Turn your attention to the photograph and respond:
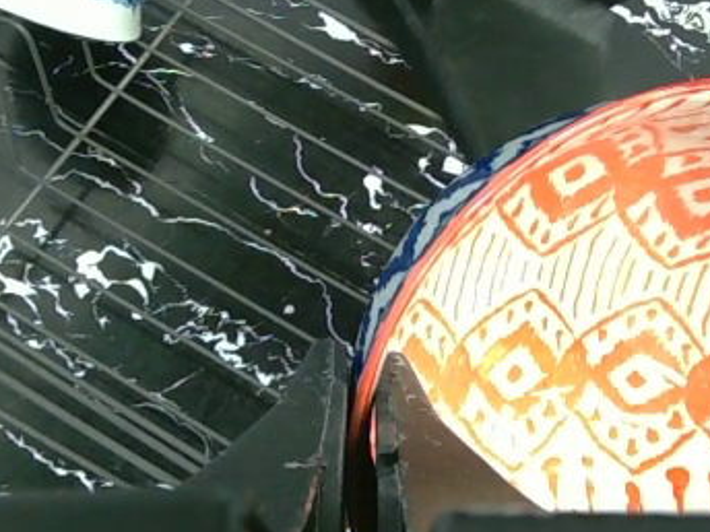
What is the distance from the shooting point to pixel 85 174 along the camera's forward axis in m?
0.426

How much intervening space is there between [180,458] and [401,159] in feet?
0.629

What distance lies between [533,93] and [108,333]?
0.273 metres

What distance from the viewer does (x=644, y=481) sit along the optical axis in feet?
0.554

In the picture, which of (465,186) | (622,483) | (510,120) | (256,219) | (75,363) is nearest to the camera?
(465,186)

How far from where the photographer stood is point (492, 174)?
0.409 ft

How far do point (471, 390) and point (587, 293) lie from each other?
3.5 centimetres

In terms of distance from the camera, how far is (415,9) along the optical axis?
0.598 ft

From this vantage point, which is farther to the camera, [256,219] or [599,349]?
[256,219]

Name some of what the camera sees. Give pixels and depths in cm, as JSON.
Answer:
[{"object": "bowl", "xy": [644, 318], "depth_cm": 17.4}]

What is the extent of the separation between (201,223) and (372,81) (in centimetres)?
12.5

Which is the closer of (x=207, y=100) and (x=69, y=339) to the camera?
(x=69, y=339)

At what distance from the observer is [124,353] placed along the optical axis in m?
0.397

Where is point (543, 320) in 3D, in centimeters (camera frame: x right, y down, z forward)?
(4.1, 1.2, 17.3)

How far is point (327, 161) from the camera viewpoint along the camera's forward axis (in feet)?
1.427

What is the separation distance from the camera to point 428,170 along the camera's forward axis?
436 millimetres

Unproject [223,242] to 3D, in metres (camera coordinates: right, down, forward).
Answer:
(-0.067, -0.012, 0.417)

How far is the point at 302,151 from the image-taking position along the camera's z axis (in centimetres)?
43.6
